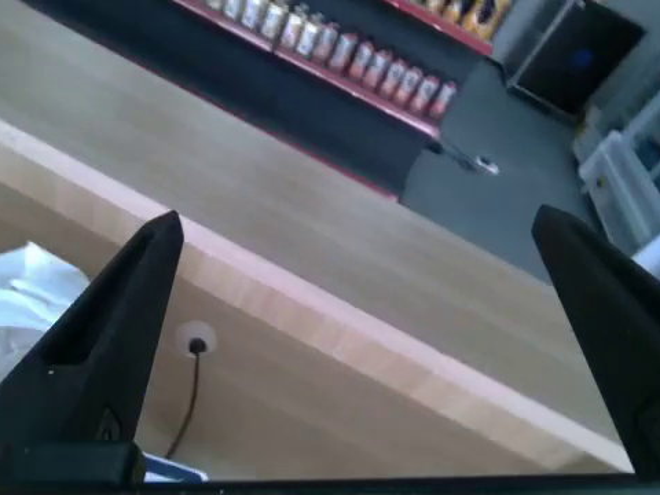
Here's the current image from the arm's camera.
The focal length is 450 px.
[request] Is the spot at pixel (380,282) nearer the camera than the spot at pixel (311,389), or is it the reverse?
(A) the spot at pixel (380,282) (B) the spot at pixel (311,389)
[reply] (A)
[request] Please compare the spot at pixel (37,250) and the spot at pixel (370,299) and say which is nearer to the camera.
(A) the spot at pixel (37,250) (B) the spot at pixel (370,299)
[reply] (B)
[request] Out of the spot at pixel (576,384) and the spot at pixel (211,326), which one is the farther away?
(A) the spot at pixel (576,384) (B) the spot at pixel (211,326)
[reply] (B)
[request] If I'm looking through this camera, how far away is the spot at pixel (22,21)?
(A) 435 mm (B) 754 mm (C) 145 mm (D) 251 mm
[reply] (A)
